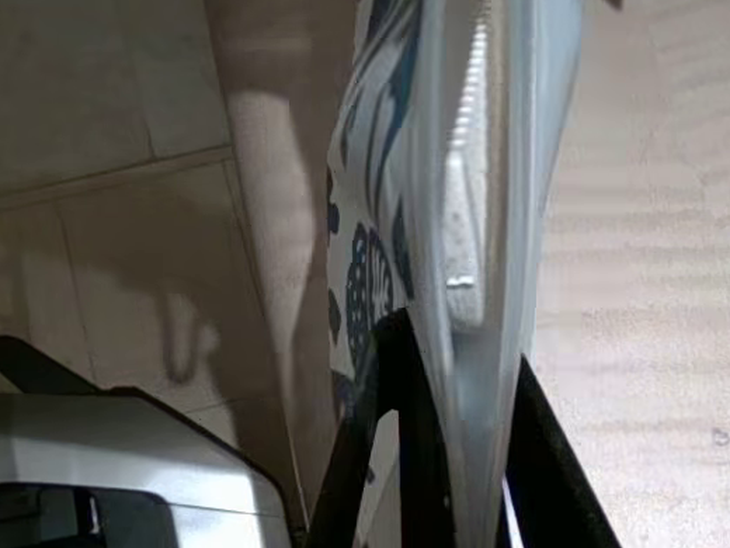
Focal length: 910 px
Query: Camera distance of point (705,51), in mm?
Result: Close to 291 millimetres.
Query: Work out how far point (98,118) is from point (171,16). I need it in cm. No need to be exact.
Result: Close to 18 centimetres.
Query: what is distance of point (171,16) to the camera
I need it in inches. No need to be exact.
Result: Point (171,16) sits about 49 inches away.
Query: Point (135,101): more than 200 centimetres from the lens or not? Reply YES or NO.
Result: NO
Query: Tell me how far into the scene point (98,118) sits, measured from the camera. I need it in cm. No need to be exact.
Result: 117 centimetres.
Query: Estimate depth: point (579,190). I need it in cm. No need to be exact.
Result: Approximately 27 centimetres.
